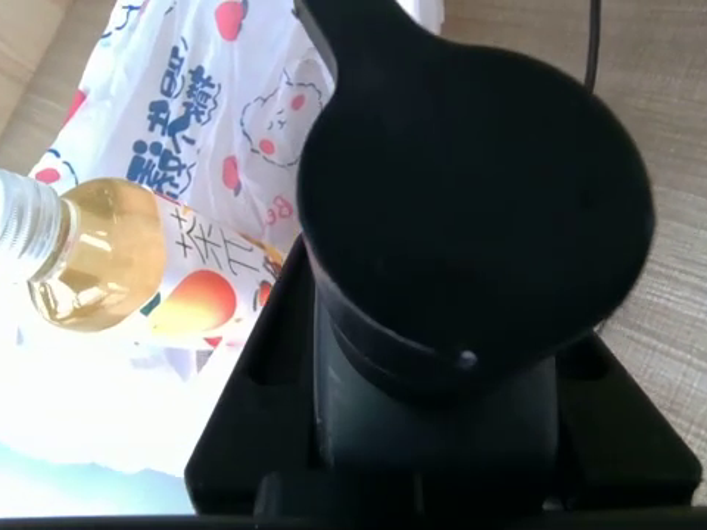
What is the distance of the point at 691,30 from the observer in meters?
0.238

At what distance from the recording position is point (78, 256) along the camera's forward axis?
18.8cm

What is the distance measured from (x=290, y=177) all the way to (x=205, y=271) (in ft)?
0.427

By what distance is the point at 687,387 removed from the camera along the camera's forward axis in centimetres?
19.7

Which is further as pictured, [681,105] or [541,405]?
[681,105]

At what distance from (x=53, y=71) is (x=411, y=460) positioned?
694mm

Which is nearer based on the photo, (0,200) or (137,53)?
(0,200)

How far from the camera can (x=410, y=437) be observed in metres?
0.067

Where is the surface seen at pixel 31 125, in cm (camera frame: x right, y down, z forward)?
(-38.3, -16.6, 57.1)

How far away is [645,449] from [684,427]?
157 mm

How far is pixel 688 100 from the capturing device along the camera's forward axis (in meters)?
0.229

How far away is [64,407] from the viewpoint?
0.264 metres

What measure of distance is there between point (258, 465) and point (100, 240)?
0.510 feet

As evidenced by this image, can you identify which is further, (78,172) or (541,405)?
(78,172)

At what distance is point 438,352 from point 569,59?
271mm

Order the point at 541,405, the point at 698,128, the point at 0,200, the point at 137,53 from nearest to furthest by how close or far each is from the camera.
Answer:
the point at 541,405 < the point at 0,200 < the point at 698,128 < the point at 137,53

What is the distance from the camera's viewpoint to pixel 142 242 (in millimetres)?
204

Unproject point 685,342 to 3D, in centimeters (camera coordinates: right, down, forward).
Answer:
(14.3, 3.3, 20.2)

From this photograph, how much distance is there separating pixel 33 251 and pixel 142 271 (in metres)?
0.040

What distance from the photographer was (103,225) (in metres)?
0.197

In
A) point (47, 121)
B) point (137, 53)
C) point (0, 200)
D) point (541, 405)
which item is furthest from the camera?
point (47, 121)

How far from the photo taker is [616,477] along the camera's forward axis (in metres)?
0.069

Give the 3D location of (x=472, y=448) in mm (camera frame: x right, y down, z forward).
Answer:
(17, 26, 67)
